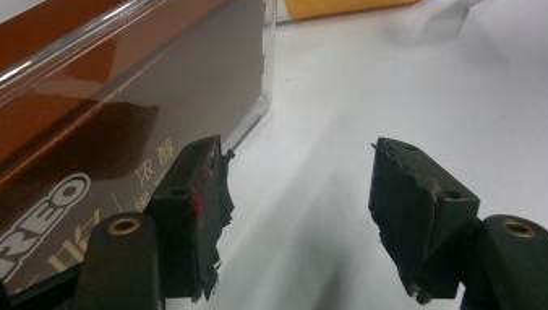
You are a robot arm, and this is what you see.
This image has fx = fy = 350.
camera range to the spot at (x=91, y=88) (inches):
2.9
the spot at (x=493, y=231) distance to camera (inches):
2.6
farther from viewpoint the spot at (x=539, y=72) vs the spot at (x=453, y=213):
spot at (x=539, y=72)
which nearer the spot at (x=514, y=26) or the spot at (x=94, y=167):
spot at (x=94, y=167)
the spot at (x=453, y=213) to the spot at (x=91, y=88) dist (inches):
3.1
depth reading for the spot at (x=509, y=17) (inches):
8.8
